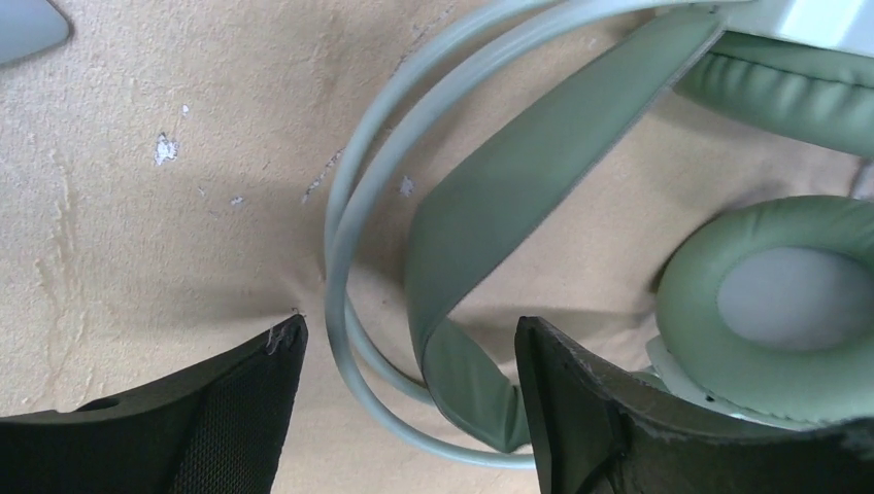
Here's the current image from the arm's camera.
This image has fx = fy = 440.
Suppose a grasp at the current spot misses the earcup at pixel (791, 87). Seen from the camera, which side of the earcup did the empty grasp land on, right or left? Return JSON.
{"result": "left"}
Which direction, right or left, do you sweep the earcup to get it farther from the gripper, as the camera sees it? Return JSON.
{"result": "right"}
